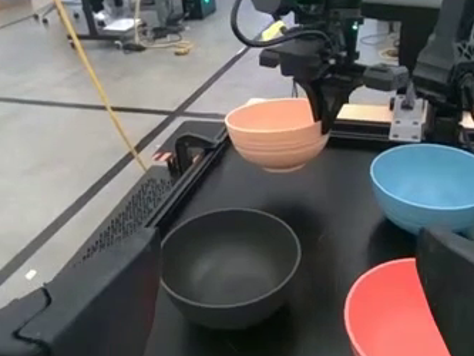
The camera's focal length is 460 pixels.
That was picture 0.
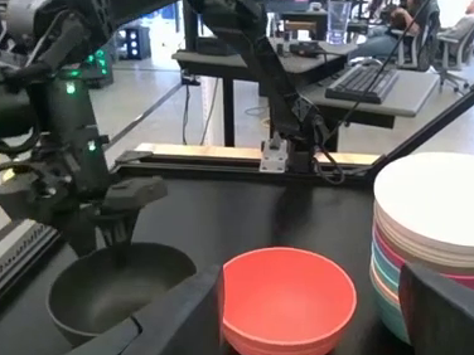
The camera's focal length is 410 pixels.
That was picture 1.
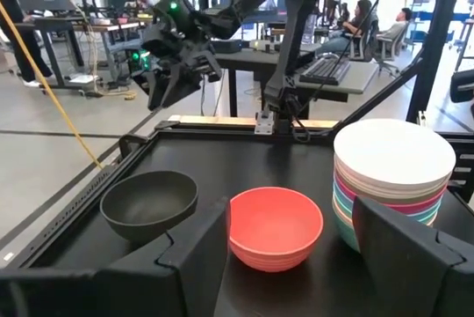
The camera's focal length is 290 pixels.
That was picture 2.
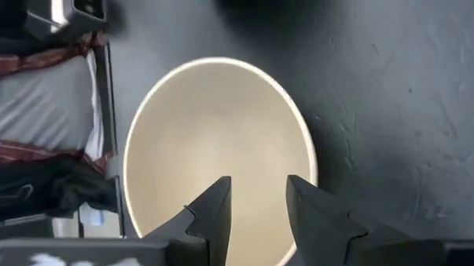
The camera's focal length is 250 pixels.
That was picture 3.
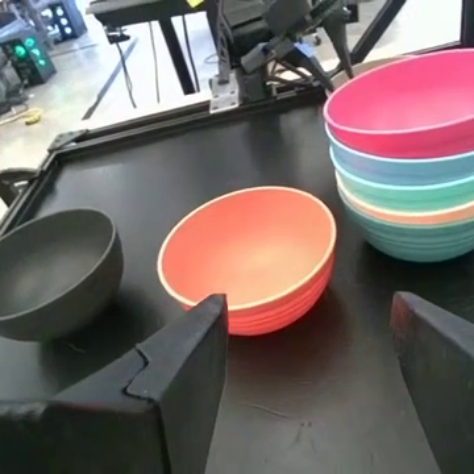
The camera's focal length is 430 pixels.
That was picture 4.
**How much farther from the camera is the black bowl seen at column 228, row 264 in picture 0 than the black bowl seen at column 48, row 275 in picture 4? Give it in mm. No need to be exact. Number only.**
88

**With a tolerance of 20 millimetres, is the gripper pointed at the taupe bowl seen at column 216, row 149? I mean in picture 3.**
No

